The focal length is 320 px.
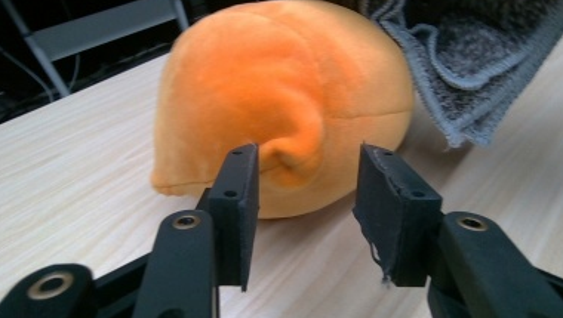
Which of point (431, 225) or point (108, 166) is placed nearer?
point (431, 225)

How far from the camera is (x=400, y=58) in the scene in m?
0.151

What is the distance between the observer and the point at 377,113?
0.467 ft

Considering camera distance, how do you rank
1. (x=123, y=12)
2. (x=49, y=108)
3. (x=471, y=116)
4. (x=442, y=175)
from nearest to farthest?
(x=471, y=116) → (x=442, y=175) → (x=49, y=108) → (x=123, y=12)

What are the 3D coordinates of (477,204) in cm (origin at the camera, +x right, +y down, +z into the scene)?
(10.6, 2.5, 17.4)

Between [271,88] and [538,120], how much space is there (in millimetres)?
202

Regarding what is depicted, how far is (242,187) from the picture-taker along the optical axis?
3.25 inches

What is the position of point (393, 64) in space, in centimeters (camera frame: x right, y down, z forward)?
(5.1, -4.3, 14.6)

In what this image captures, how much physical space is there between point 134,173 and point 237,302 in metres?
0.132

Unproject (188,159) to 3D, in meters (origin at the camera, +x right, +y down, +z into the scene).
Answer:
(-0.042, 0.000, 0.145)

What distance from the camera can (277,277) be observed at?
158 mm

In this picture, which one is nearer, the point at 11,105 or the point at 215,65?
the point at 215,65

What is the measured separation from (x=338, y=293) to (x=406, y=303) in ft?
0.097

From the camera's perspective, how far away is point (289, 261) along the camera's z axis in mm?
164

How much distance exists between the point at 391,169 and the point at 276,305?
0.319 ft

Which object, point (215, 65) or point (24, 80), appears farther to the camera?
point (24, 80)

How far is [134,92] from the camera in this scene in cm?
33.6

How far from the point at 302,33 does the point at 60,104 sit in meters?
0.318

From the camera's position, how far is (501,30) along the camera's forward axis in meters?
0.148

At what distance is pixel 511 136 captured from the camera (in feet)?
0.689

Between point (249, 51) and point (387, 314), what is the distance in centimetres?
12.7

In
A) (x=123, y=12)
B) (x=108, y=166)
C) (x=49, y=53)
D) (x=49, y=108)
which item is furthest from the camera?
(x=123, y=12)

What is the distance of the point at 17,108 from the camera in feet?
5.560
